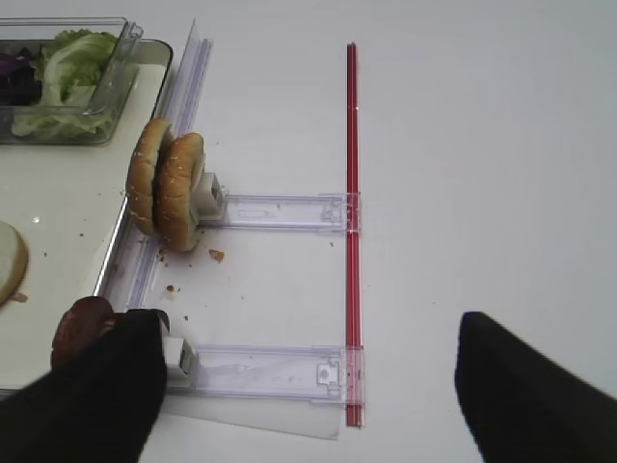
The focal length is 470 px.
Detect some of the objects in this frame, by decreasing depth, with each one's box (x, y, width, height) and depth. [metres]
clear plastic rail: [162, 20, 50, 116], 0.483 m
purple cabbage: [0, 48, 41, 57], 0.464 m
green lettuce: [12, 30, 104, 110], 0.447 m
clear plastic container: [0, 18, 143, 127], 0.445 m
white tray: [0, 41, 173, 348], 0.411 m
clear plastic rail: [200, 194, 159, 38], 0.401 m
clear plastic rail: [168, 344, 195, 61], 0.325 m
red chopstick: [346, 42, 16, 385], 0.310 m

